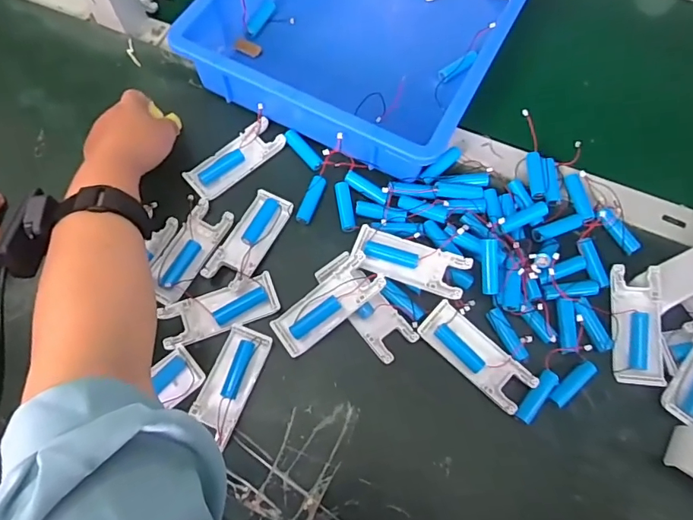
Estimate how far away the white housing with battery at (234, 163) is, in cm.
49.3
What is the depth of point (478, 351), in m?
0.41
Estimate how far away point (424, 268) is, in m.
0.43
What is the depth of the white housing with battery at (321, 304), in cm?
43.4
